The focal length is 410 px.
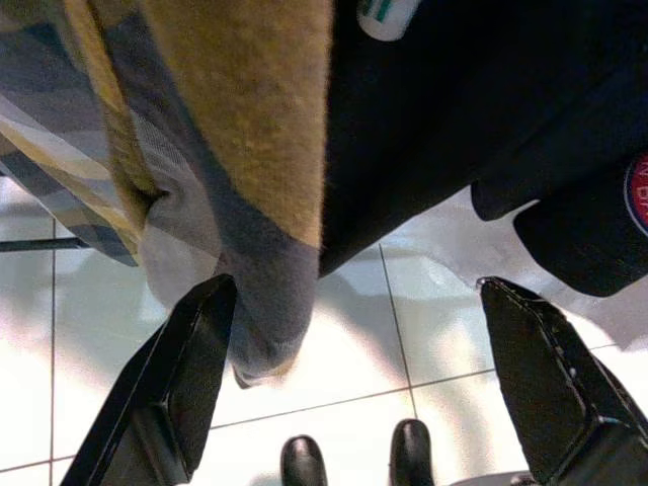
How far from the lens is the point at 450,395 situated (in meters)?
0.699

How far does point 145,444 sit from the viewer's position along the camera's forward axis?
2.72 inches

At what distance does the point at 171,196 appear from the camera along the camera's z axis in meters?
0.143

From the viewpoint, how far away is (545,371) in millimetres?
80

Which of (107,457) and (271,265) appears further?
(271,265)

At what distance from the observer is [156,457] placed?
0.237 ft

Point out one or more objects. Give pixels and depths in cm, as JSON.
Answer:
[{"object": "yellow-grey plaid shirt", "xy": [233, 152], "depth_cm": 6.7}, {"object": "floor tiles", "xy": [334, 344], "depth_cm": 68.1}]

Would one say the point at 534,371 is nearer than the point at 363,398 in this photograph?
Yes

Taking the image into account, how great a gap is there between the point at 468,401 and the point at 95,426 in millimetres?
740

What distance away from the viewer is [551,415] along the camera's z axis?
0.078 meters

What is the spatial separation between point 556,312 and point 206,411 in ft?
0.254

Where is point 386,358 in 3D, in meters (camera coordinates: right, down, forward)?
(0.100, 0.201, 0.693)

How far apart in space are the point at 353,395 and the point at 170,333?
62.8 cm

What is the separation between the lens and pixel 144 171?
134 millimetres

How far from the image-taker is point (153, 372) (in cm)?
7.3

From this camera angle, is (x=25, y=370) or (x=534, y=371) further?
(x=25, y=370)

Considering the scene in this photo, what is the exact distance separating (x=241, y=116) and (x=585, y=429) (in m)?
0.076

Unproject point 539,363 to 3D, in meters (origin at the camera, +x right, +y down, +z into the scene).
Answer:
(0.043, 0.025, 0.083)
